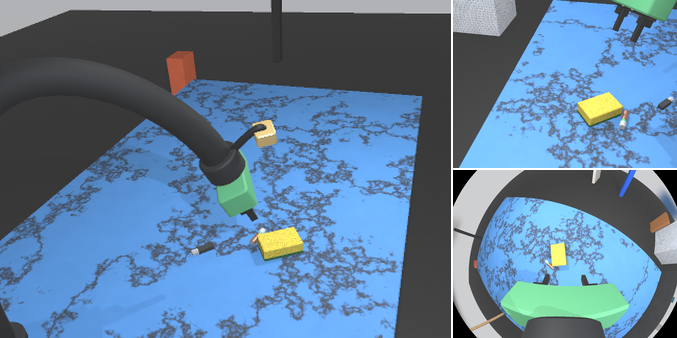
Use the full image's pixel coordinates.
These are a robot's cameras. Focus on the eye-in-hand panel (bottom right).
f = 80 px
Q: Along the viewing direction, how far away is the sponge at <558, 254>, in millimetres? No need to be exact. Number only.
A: 301
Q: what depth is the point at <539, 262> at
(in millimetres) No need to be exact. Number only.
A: 341
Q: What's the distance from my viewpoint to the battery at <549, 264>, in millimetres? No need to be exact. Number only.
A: 318
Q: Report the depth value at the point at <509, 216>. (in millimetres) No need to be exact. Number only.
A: 426
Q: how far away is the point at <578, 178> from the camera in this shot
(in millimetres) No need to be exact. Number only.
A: 1120
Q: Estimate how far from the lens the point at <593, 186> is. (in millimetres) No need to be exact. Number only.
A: 1034
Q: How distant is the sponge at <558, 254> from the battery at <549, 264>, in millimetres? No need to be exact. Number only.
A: 62
